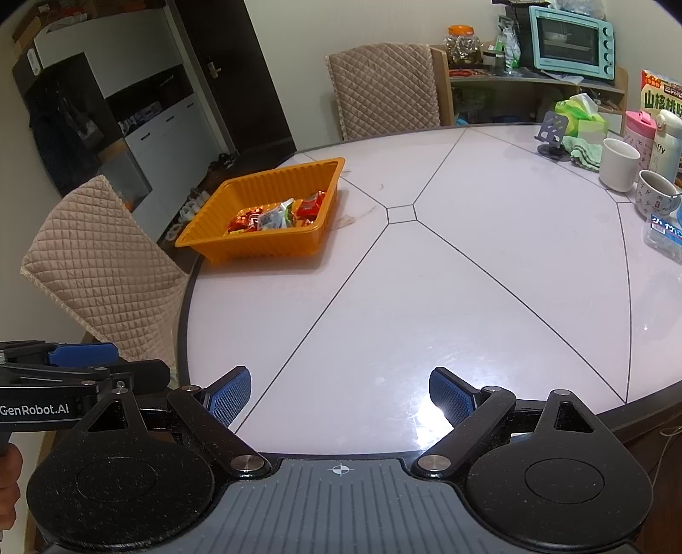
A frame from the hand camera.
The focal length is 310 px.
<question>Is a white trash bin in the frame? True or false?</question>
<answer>false</answer>
<question>At which pixel can you see any snacks, and how far away, in meters? Don't guess: give missing if it isn't shown.</question>
<answer>(277, 215), 0.529 m</answer>
